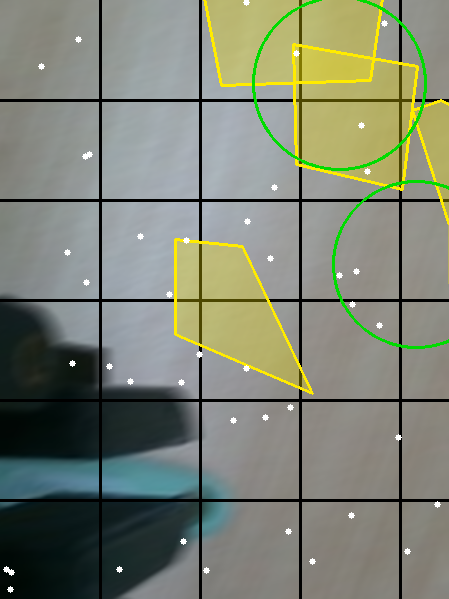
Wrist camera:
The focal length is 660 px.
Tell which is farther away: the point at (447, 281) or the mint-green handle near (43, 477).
point at (447, 281)
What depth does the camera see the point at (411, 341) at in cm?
16.4
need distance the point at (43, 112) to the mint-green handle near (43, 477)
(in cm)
7.7
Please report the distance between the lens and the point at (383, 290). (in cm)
16.4
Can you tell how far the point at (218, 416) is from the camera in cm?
14.5
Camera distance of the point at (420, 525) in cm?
15.6
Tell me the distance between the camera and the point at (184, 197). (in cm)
15.1
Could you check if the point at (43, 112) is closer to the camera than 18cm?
Yes.
